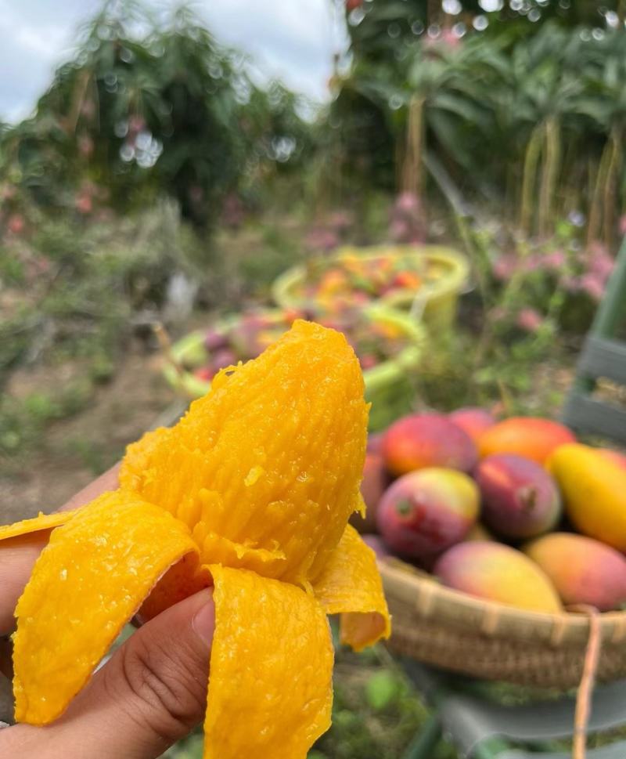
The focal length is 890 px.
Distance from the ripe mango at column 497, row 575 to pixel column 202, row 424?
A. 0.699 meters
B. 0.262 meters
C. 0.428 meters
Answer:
B. 0.262 meters
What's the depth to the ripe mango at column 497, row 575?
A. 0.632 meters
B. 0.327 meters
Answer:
A. 0.632 meters
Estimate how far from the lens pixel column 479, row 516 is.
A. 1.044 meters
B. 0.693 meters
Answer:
B. 0.693 meters
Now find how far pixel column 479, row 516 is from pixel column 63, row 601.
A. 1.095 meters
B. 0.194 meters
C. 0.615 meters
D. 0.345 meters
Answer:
D. 0.345 meters
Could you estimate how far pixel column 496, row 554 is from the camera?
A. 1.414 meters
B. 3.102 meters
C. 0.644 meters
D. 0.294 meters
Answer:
C. 0.644 meters
